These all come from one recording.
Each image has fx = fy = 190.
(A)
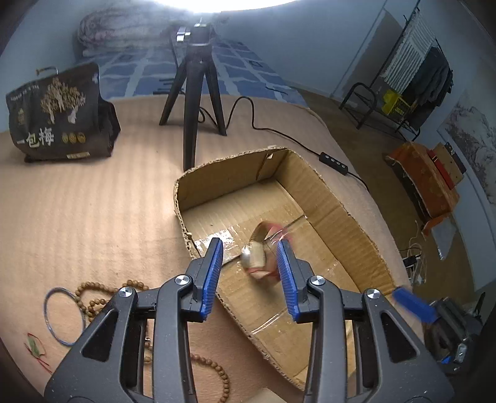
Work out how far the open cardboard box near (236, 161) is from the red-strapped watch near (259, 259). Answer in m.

0.110 m

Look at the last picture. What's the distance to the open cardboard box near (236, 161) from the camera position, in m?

0.214 m

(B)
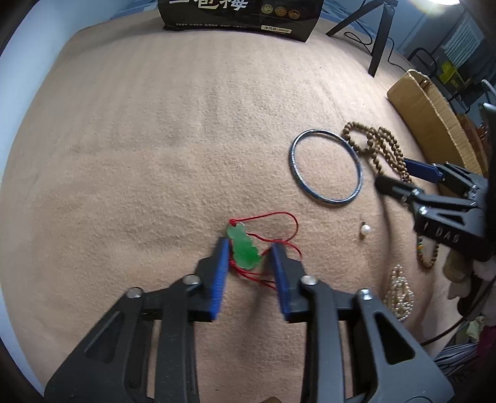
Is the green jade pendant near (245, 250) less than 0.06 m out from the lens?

No

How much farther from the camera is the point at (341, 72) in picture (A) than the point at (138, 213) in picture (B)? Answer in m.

1.361 m

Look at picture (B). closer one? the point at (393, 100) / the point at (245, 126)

The point at (245, 126)

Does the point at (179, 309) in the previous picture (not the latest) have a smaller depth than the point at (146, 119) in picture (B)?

Yes

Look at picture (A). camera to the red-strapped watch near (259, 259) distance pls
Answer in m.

0.191 m

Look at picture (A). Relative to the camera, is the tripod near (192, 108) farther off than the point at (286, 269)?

Yes

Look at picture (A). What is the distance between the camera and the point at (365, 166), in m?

1.117 m

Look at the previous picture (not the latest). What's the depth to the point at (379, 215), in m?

0.346 m

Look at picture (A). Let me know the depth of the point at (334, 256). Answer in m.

0.238 m

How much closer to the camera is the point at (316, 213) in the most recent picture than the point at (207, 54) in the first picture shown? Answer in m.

0.049 m

